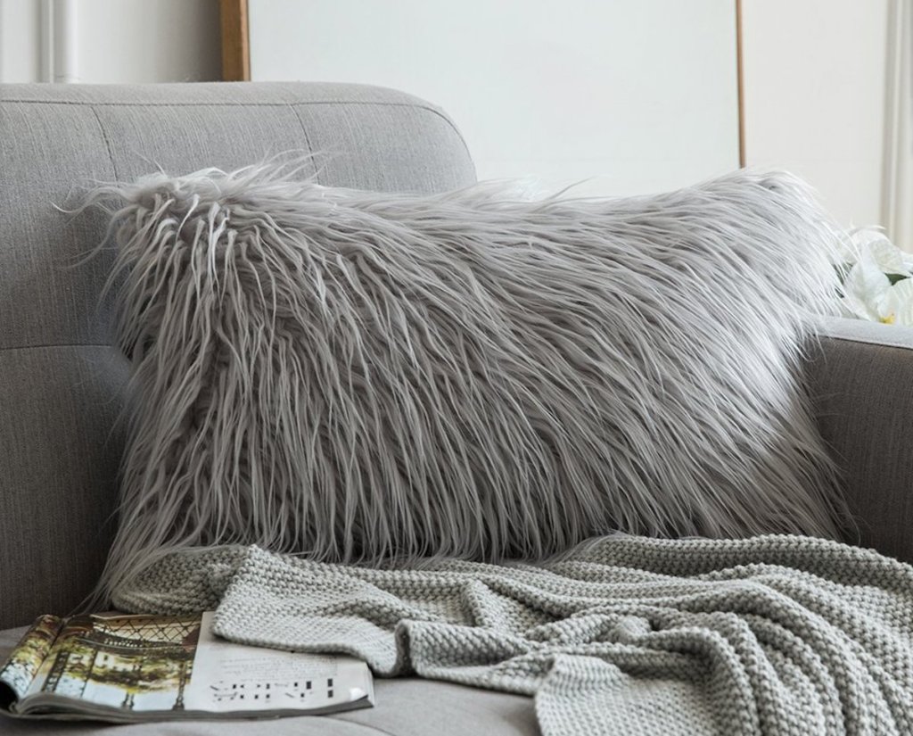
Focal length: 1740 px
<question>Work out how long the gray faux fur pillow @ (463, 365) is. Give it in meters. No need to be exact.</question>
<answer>About 0.5 meters, I think.</answer>
